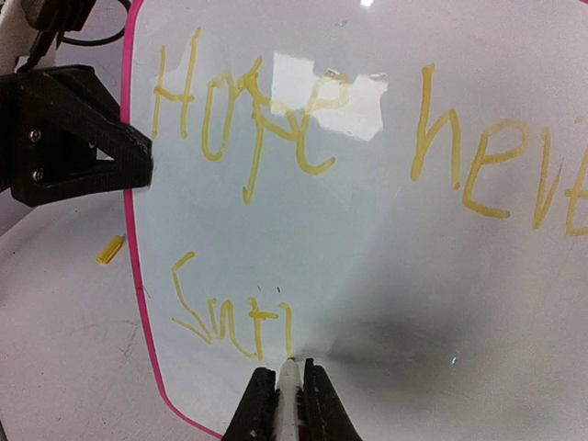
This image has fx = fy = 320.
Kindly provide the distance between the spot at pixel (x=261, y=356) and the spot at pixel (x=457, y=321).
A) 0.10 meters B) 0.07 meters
A
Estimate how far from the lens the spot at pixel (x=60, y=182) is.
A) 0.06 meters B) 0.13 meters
B
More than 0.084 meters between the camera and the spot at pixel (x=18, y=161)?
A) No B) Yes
B
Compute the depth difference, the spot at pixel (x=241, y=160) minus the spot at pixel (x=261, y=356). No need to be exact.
-0.03 meters
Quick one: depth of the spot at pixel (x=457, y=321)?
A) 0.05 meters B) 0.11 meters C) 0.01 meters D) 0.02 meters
B
